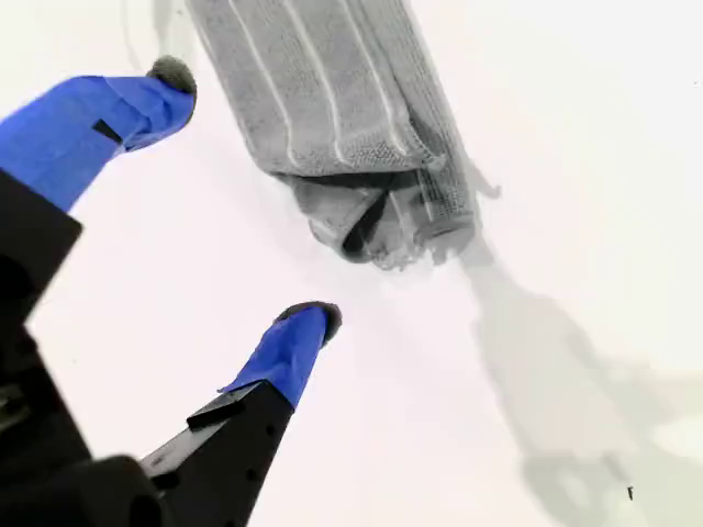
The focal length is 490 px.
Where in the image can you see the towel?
(331, 89)

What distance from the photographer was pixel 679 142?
0.586ft

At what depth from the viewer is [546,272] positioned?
217 millimetres

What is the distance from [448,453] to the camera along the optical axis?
260mm

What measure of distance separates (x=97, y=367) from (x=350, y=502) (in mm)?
253

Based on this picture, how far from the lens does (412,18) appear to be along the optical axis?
212 mm

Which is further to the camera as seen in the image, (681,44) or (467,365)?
(467,365)

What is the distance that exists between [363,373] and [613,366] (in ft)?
0.419

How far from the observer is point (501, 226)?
0.223 metres

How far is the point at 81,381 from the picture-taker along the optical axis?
44.3 cm

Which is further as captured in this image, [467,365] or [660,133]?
[467,365]

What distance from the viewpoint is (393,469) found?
28.1 centimetres

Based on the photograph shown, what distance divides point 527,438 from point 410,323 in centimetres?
7.8

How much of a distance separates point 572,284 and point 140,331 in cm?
30.9

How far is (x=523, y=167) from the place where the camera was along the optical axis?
0.211m

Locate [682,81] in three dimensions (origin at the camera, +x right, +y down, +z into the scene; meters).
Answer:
(0.114, -0.063, 0.174)

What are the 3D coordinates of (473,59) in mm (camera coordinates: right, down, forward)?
(50, -85, 209)
